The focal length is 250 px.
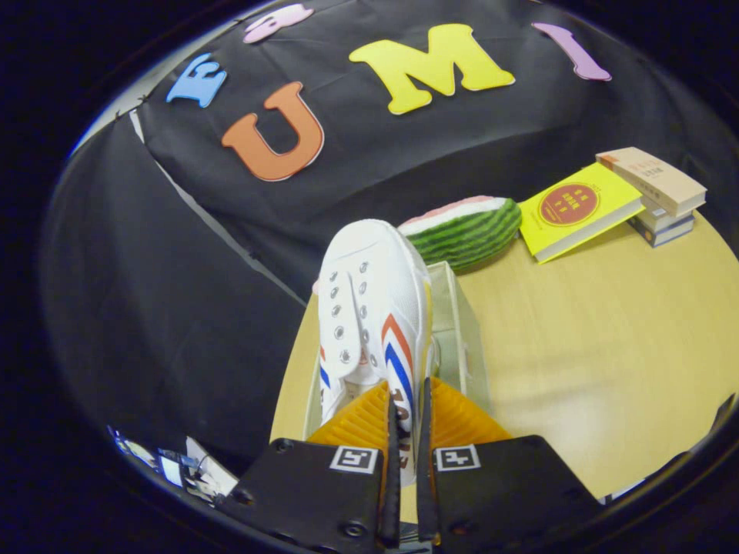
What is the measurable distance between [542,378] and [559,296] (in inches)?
6.81

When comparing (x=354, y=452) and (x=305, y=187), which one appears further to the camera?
(x=305, y=187)

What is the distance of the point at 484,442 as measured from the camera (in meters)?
0.067

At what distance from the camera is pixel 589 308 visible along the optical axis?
28.1cm

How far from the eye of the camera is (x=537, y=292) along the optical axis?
1.219ft

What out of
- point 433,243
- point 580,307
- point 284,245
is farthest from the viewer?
point 284,245

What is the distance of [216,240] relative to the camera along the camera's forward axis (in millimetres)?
809

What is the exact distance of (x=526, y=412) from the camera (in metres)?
0.241

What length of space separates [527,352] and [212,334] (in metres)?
0.888

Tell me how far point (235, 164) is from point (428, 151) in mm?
622

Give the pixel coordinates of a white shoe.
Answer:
(372,308)

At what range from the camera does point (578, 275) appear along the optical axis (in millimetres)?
336

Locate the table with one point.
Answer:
(614, 338)

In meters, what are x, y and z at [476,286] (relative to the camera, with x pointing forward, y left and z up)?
(0.464, -0.214, -0.022)

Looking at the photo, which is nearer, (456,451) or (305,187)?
(456,451)

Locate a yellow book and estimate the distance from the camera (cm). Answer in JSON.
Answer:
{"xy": [577, 209], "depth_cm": 33.8}

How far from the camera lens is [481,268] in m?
0.495

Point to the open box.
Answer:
[462,331]

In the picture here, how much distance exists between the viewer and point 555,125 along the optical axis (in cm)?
40.0

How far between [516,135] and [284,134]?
655 millimetres

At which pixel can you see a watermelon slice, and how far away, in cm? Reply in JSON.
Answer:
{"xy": [464, 231], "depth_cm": 41.9}

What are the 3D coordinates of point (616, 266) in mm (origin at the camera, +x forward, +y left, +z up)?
(286, -459, 25)
